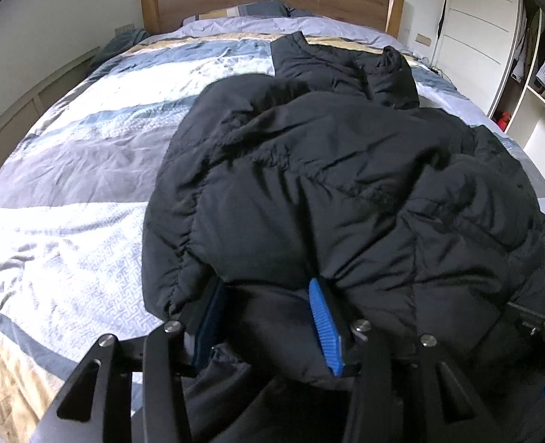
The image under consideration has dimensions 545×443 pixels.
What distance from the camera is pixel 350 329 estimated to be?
0.07m

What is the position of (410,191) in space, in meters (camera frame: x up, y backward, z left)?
(0.019, -0.126, -0.087)

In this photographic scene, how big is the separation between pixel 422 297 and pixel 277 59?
0.43 meters

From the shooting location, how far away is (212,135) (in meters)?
0.15

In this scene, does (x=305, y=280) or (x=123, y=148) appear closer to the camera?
(x=305, y=280)

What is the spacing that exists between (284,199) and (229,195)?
0.03m

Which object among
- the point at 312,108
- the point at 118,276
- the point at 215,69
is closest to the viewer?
the point at 312,108

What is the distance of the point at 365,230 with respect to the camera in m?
0.12

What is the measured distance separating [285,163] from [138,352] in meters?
0.12

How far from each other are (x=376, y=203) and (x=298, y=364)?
9.8 centimetres

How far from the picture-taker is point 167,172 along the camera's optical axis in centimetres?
14.6

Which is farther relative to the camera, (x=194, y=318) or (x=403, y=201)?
(x=403, y=201)

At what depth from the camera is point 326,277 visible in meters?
0.12

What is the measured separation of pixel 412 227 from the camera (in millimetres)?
122

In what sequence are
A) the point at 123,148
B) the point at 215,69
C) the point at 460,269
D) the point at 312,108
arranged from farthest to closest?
the point at 215,69 → the point at 123,148 → the point at 312,108 → the point at 460,269

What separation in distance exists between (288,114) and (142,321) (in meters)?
0.19

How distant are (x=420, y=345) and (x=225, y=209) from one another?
11.7cm

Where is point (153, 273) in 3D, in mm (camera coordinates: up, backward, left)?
(-31, -125, 72)

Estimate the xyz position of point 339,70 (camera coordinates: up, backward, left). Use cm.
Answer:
(25.6, -32.1, -11.4)

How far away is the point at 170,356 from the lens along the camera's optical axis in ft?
0.19

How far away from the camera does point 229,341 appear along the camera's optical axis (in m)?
0.11

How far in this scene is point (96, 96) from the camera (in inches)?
16.97
